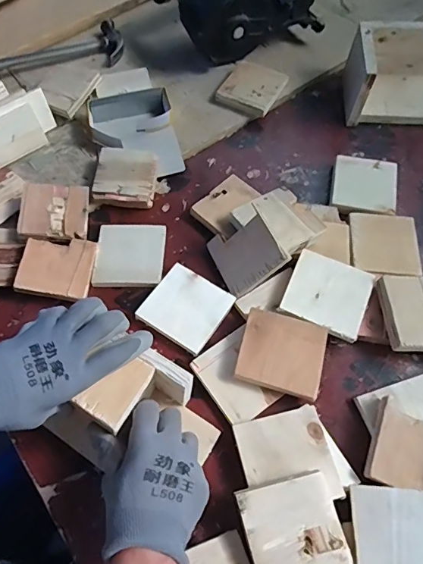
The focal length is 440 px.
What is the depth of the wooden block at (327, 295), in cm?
53.0
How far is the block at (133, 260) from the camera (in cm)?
58.7
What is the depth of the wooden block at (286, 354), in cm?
49.5
